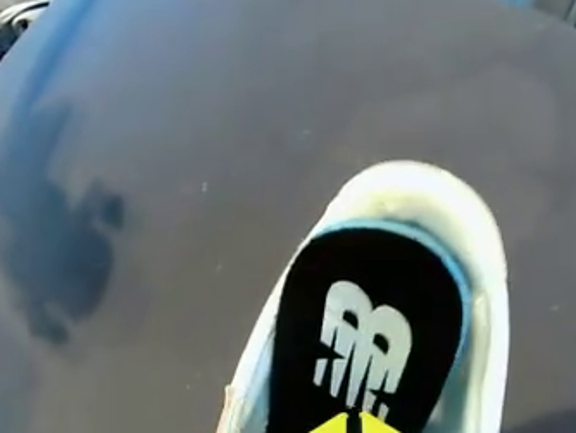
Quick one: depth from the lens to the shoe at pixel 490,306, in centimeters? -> I'd say 8.9 centimeters.
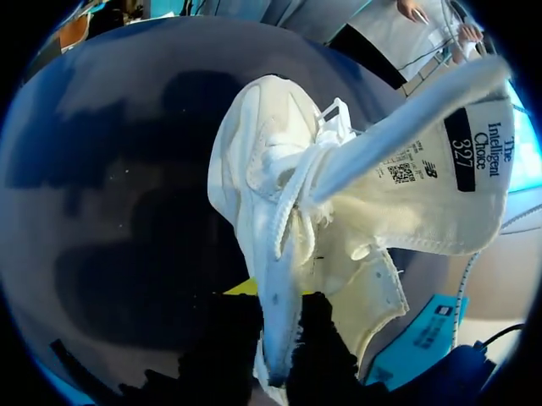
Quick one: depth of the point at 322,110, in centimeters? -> I'd say 20.5 centimeters.
